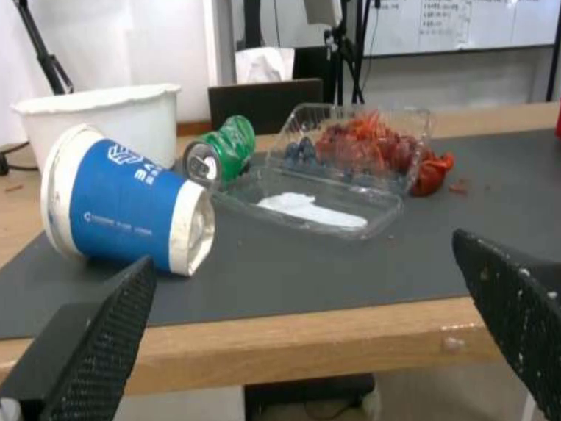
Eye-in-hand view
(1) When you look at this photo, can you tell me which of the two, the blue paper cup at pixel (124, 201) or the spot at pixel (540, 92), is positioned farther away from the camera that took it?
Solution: spot at pixel (540, 92)
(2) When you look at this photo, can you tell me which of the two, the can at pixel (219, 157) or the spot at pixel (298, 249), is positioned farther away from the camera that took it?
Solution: can at pixel (219, 157)
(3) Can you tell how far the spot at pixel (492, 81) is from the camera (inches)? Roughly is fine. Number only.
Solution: 113
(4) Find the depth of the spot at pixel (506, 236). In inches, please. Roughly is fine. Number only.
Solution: 12
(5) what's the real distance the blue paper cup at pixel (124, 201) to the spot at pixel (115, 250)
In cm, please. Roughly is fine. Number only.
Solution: 3
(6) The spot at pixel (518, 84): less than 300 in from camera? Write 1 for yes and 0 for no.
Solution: 1
